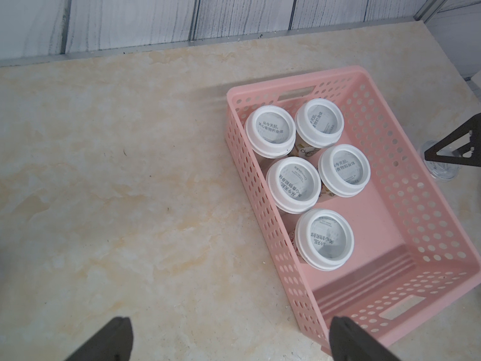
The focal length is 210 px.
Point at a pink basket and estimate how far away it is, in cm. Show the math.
Location: (374, 297)
Opposite edges: (266, 243), (417, 152)
Span in pixels = √((417 − 266)² + (243 − 152)²) = 176 px
Actual span ≈ 25.7 cm
Distance from the camera = focal length × actual span ÷ span in pixels = 210 × 25.7 ÷ 176 = 30.7 cm
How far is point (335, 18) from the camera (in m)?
0.506
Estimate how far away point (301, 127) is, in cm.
30.2
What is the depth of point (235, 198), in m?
0.329
